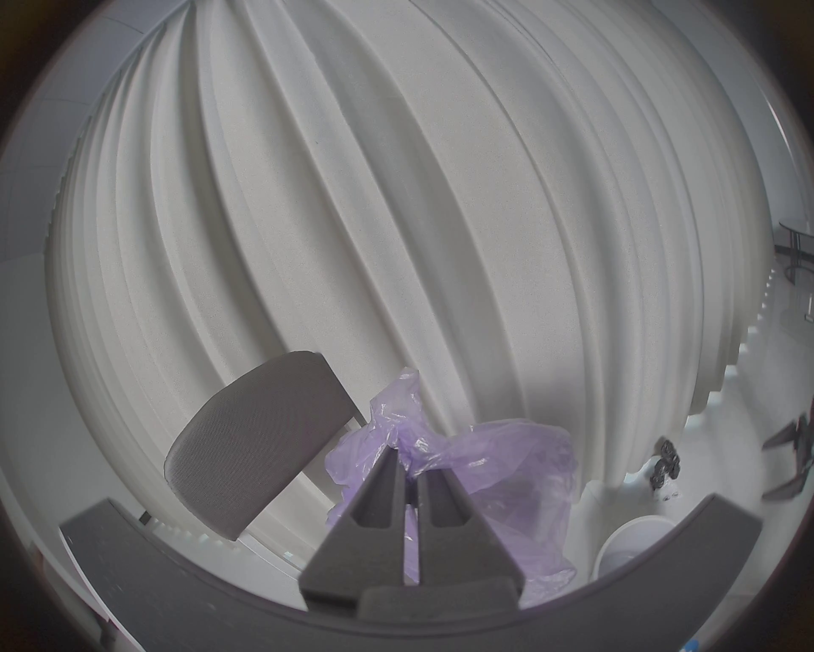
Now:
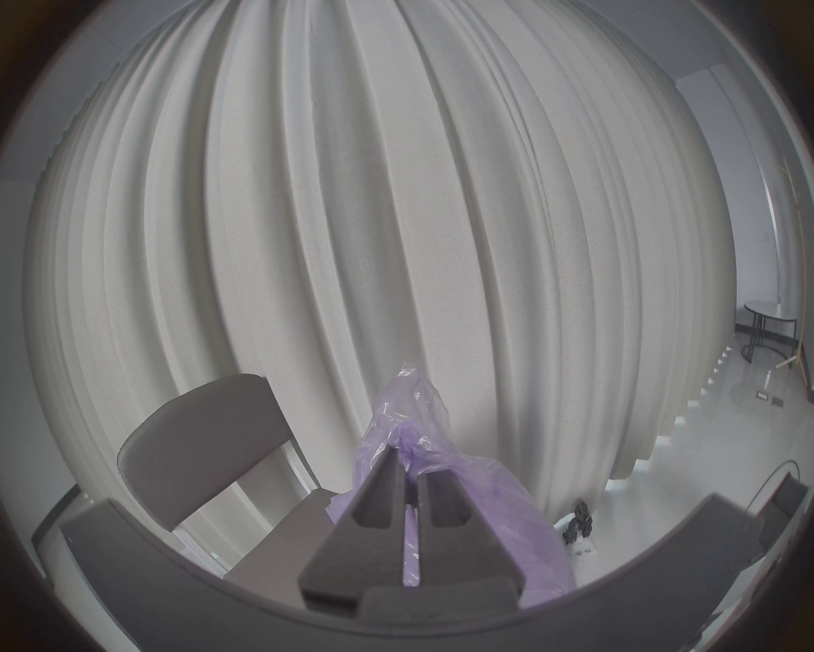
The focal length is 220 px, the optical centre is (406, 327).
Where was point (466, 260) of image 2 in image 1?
[524, 172]
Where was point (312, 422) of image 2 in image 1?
[377, 392]
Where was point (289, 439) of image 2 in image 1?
[353, 416]
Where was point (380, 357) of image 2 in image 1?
[449, 295]
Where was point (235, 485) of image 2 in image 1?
[302, 476]
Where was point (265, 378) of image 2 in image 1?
[319, 353]
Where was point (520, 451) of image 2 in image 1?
[604, 393]
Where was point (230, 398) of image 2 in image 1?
[283, 380]
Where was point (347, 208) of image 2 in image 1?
[380, 138]
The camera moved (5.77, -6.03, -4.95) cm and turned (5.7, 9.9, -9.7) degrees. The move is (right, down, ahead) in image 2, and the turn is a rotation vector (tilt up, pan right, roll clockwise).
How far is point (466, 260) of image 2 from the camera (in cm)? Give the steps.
In image 1: (524, 172)
Lens distortion: too large to triangulate
Depth ~ 36.1 cm
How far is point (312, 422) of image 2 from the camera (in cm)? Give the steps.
In image 1: (377, 392)
Lens distortion: too large to triangulate
Depth ~ 46.3 cm
